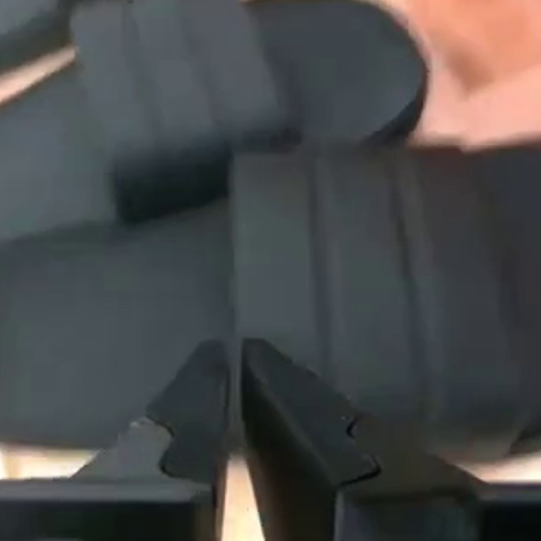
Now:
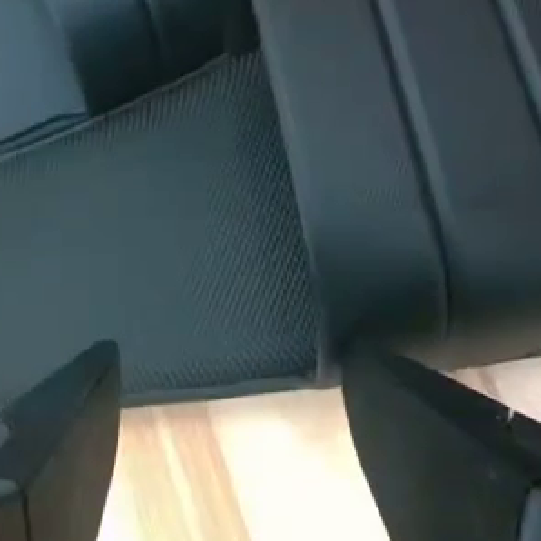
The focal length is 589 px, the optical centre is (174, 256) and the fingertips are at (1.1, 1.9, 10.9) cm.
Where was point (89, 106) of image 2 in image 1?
[119, 218]
